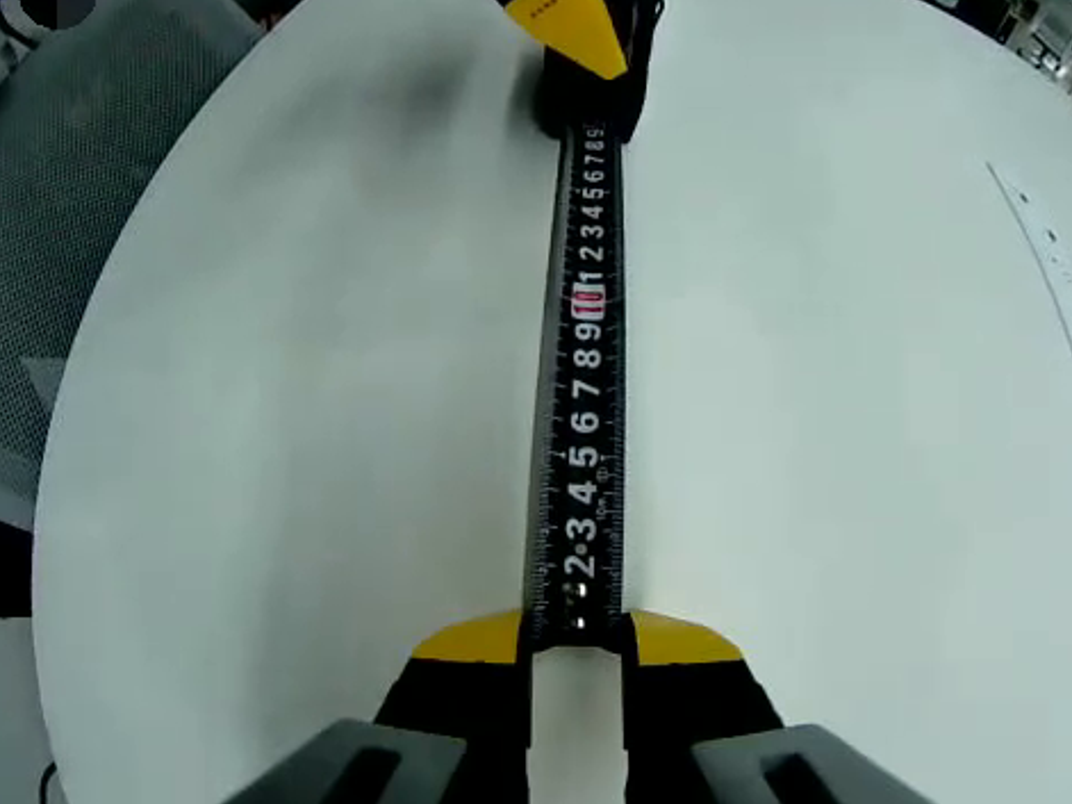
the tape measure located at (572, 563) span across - 2 cm
